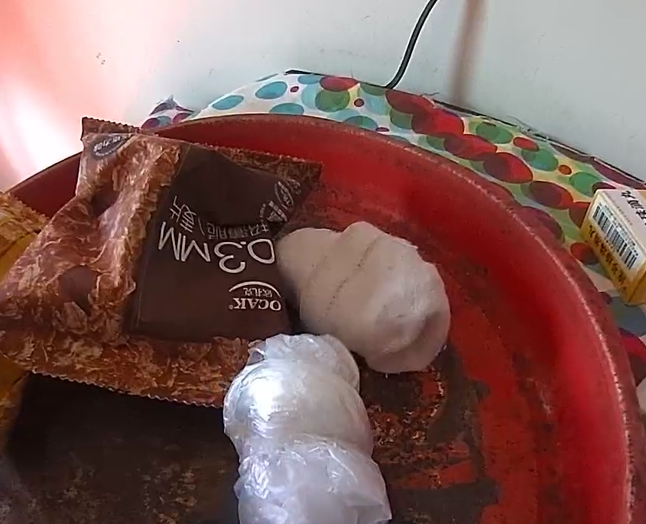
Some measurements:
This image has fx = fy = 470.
### How far is pixel (x=543, y=506) from me, looking through this camera?
a: 126 mm b: 64 mm
a

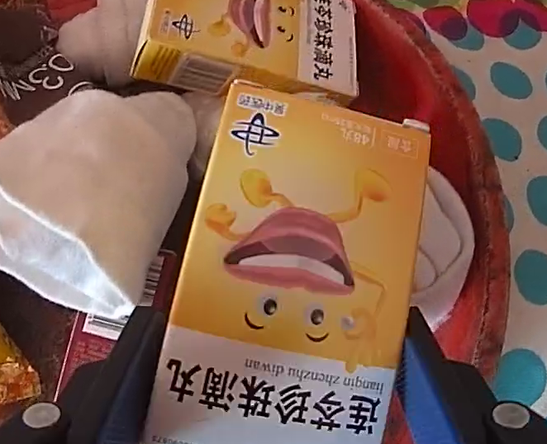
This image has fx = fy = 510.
### How far is pixel (x=131, y=245) from me, looking through this camera?
a: 142 mm b: 239 mm
a

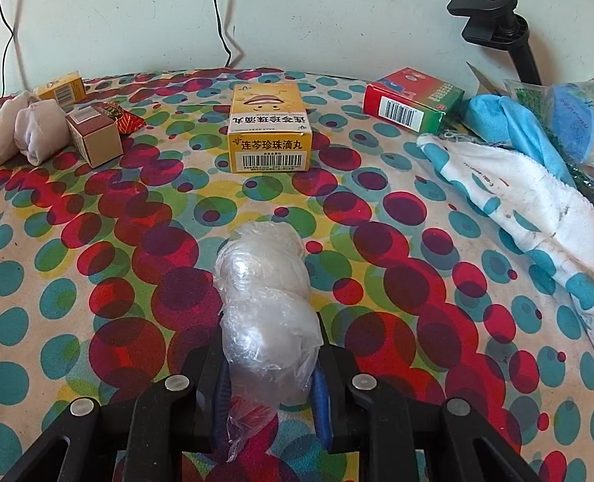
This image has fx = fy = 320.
### How far is pixel (x=446, y=35) from me, looking through this camera?
a: 585 mm b: 2517 mm c: 1213 mm d: 282 mm
d

